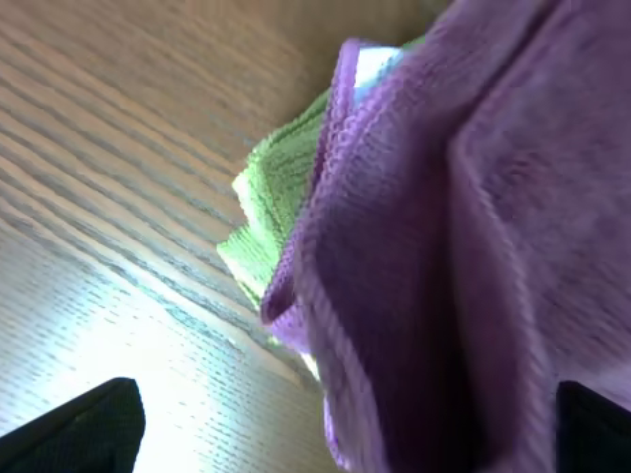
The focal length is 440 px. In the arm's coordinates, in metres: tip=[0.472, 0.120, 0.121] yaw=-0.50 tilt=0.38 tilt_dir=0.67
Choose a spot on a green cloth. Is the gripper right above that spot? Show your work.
Green cloth: at (277, 217)
Spot straight below the gripper: (298, 284)
Gap right in the image ≈ -0.011 m
Gap up in the image ≈ 0.036 m
Image right, in the arm's axes = (cos(yaw), sin(yaw)) = (cos(-0.50), sin(-0.50)) = (0.878, -0.479)
Image up, in the arm's axes = (-sin(yaw), cos(yaw)) = (0.479, 0.878)
Move = gap right × image right + gap up × image up = -0.011 × (0.878, -0.479) + 0.036 × (0.479, 0.878) = (0.008, 0.037) m
Target = tip + move = (0.472, 0.120) + (0.008, 0.037) = (0.480, 0.157) m
Distance to move = √(0.008² + 0.037²) = 0.038 m
Lined up (within 0.02 m)? 0.038 ≥ 0.02, so no
